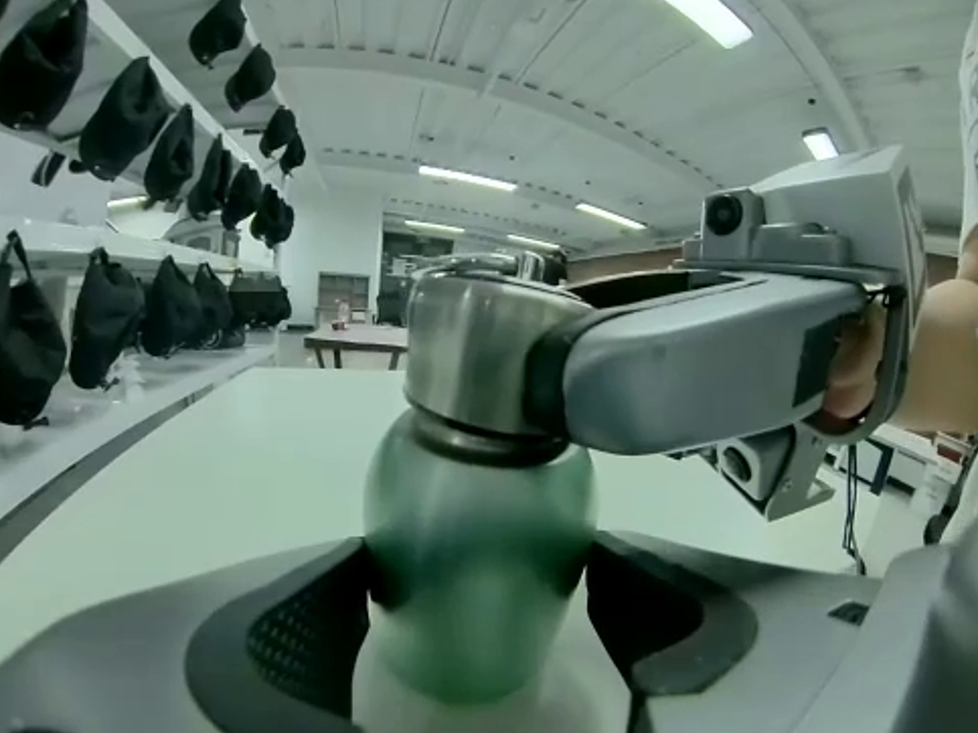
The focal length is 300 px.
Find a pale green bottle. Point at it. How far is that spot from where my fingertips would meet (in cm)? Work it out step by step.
Where the fingertips would meet: at (495, 529), depth ≈ 11.0 cm
Pale green bottle: at (478, 574), depth ≈ 7.7 cm
Forward = object depth - fingertip depth = 7.7 - 11.0 = -3.3 cm
Right of the fingertips ≈ -0.7 cm
Down from the fingertips ≈ -0.2 cm
Distance = √(forward² + right² + down²) = √((-3.3)² + (-0.7)² + (-0.2)²) = 3.4 cm
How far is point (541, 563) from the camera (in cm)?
8.0
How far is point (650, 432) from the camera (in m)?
0.048
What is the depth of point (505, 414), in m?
0.072
